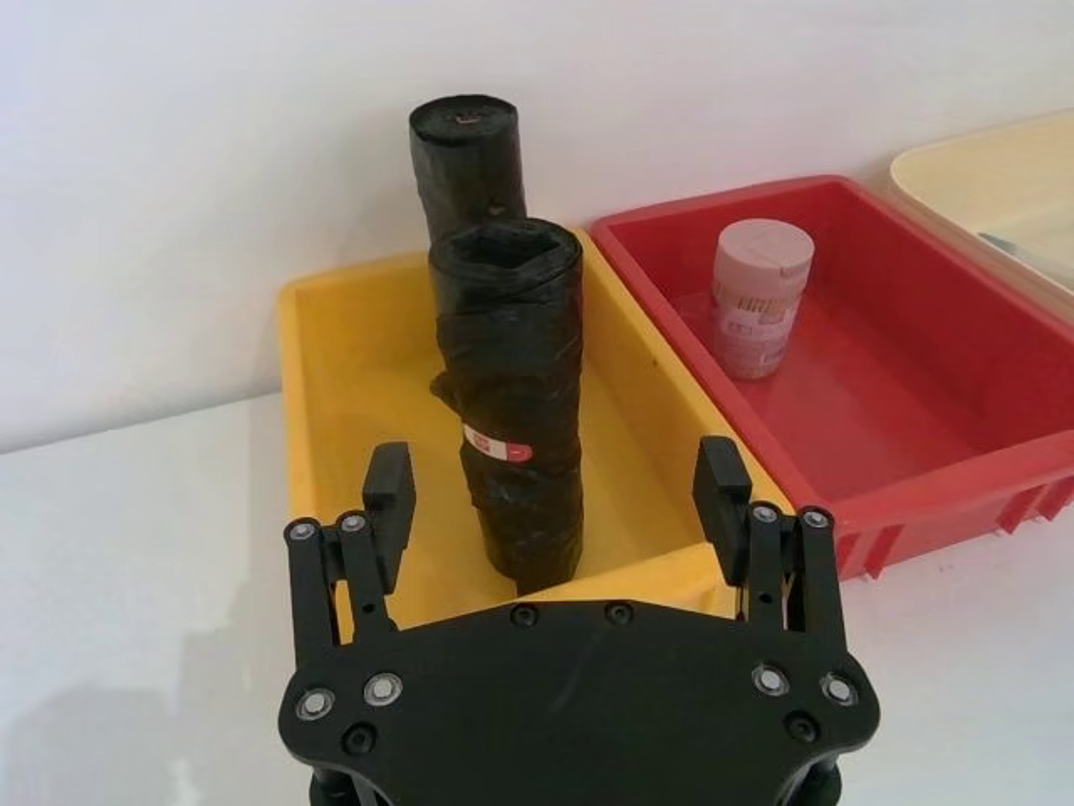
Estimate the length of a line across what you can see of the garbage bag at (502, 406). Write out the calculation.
Real size ≈ 4.4 cm
Opposite edges: (453, 406), (576, 406)
Size in the image = 576 - 453 = 123 px
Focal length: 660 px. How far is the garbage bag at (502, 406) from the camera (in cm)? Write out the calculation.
Depth = focal length × real size / size in the image = 660 × 4.4 / 123 = 23.6 cm
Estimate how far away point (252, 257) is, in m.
0.34
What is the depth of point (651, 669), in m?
0.10
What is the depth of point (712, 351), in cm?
40.9
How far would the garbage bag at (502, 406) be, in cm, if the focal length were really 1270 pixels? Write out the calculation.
Depth = focal length × real size / size in the image = 1270 × 4.4 / 123 = 45.4 cm
